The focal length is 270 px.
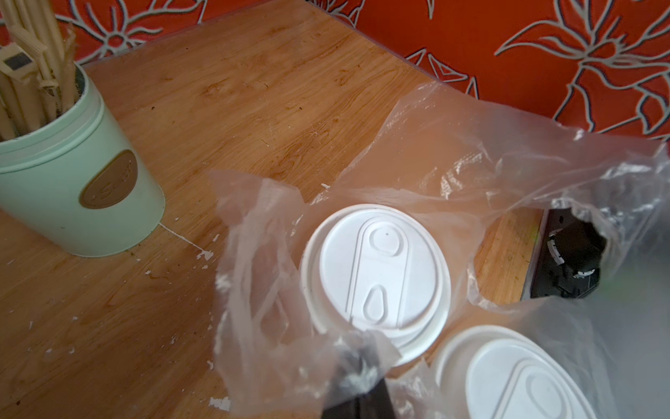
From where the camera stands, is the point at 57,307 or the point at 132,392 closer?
the point at 132,392

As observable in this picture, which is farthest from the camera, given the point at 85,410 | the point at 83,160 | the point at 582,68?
the point at 582,68

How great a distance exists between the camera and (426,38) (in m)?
0.617

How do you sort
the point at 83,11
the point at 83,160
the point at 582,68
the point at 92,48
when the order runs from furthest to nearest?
the point at 582,68 → the point at 92,48 → the point at 83,11 → the point at 83,160

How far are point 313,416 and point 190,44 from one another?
0.580m

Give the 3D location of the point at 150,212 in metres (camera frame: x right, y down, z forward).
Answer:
(-0.201, 0.003, 0.314)

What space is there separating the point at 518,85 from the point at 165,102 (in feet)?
2.239

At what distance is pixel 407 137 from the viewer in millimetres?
471

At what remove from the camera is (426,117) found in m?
0.506

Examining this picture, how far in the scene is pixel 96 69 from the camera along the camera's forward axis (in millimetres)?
442

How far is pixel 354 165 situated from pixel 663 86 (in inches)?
22.19

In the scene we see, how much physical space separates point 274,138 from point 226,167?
0.084 meters

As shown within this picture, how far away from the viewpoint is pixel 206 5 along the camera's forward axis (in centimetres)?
53.3

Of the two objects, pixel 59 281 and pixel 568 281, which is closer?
pixel 59 281

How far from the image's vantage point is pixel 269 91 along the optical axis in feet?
1.562

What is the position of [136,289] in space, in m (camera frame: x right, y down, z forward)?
(-0.202, 0.077, 0.298)

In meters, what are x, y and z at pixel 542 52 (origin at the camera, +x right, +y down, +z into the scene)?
(0.416, -0.293, 0.500)

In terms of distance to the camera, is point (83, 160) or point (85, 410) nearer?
point (83, 160)

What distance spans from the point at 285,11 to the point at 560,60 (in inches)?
23.26

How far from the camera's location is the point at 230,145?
40.6cm

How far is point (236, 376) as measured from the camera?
0.878ft

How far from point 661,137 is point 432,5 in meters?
0.517

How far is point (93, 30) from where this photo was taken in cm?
42.6
